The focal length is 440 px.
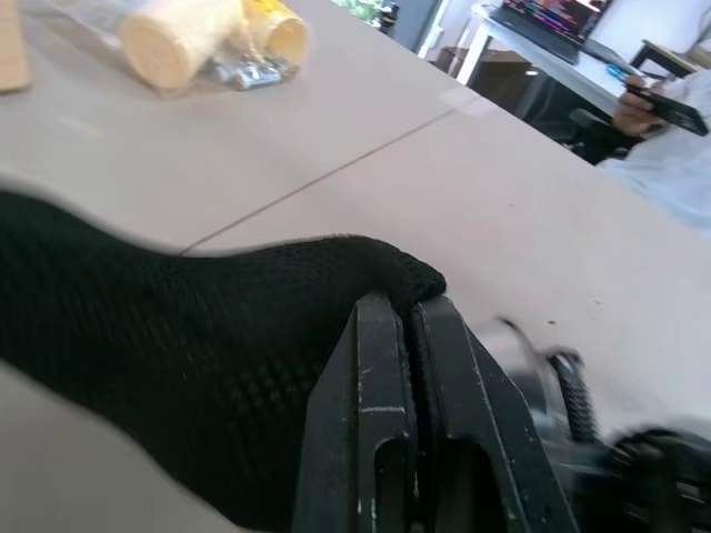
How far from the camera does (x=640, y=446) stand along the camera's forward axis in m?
0.125

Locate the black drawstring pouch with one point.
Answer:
[168,368]

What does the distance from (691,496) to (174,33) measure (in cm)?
34.4

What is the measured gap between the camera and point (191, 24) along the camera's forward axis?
0.985 ft

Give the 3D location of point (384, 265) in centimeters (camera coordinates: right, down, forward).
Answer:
(0.7, -0.1, 10.1)

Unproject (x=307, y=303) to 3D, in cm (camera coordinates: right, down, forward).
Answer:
(-1.1, 0.9, 10.7)

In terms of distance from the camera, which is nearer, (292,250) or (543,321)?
(292,250)

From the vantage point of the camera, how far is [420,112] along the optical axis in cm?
47.1

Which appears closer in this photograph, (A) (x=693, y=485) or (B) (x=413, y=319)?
(B) (x=413, y=319)

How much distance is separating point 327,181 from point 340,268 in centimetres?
21.9

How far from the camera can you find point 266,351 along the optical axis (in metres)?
0.103

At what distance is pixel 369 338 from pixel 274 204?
0.222m

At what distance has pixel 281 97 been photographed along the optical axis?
38.3cm

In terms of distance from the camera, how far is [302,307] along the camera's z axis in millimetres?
107

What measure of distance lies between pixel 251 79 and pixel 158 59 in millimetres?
83

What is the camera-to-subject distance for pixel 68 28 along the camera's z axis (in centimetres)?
32.9

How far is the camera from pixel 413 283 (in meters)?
0.090

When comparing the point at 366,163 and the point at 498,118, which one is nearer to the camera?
the point at 366,163
